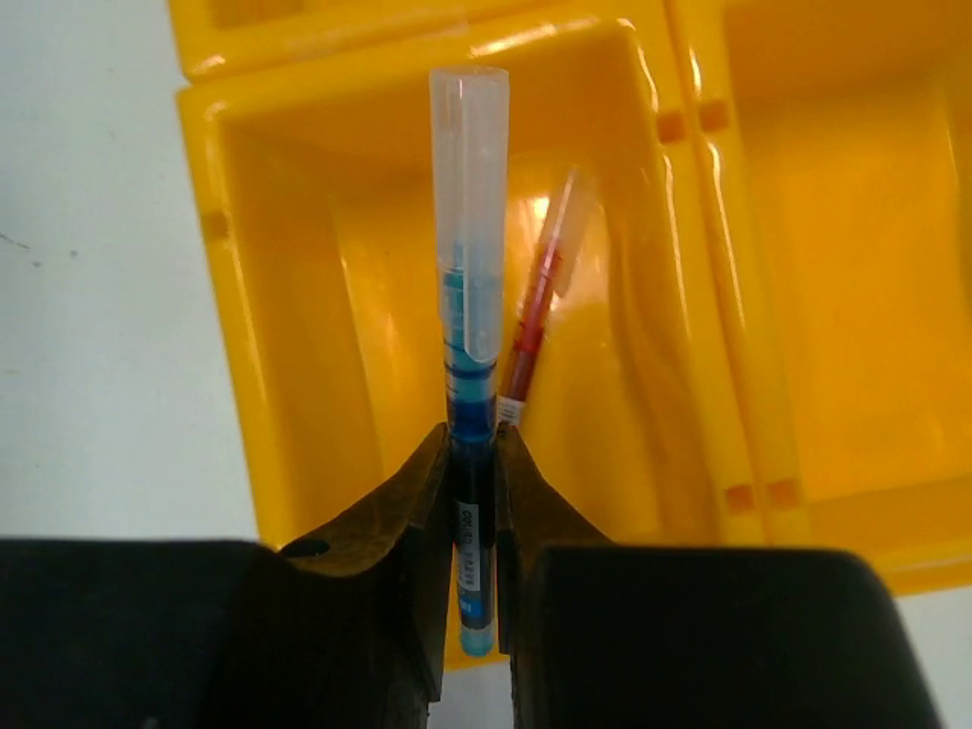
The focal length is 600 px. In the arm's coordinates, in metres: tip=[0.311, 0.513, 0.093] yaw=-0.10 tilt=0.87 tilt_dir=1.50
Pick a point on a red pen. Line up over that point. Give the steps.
Red pen: pixel (568, 208)
Where the gripper would land: (491, 413)
Offset right in the picture ≈ 0.027 m
Offset up in the picture ≈ 0.071 m
Picture right, in the arm's axes = (cos(yaw), sin(yaw)) = (cos(-0.10), sin(-0.10)) = (0.995, -0.100)
Picture up, in the arm's axes = (-sin(yaw), cos(yaw)) = (0.100, 0.995)
Move = offset right * picture right + offset up * picture up = 0.027 * (0.995, -0.100) + 0.071 * (0.100, 0.995) = (0.034, 0.068) m
Target = tip + move = (0.311, 0.513) + (0.034, 0.068) = (0.345, 0.581) m
Distance to move = sqrt(0.034^2 + 0.068^2) = 0.076 m
Lined up already (within 0.02 m)? 0.076 >= 0.02, so no
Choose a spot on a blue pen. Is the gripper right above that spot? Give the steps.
Blue pen: pixel (471, 97)
Where the gripper would land: (491, 413)
Offset right in the picture ≈ 0.006 m (measured parallel to the ground, though from here the point appears left of the landing spot)
Offset up in the picture ≈ 0.054 m
Picture right, in the arm's axes = (cos(yaw), sin(yaw)) = (cos(-0.10), sin(-0.10)) = (0.995, -0.100)
Picture up, in the arm's axes = (-sin(yaw), cos(yaw)) = (0.100, 0.995)
Move = offset right * picture right + offset up * picture up = 0.006 * (0.995, -0.100) + 0.054 * (0.100, 0.995) = (0.011, 0.053) m
Target = tip + move = (0.311, 0.513) + (0.011, 0.053) = (0.322, 0.566) m
Distance to move = sqrt(0.011^2 + 0.053^2) = 0.054 m
Lined up (within 0.02 m)? 0.054 >= 0.02, so no
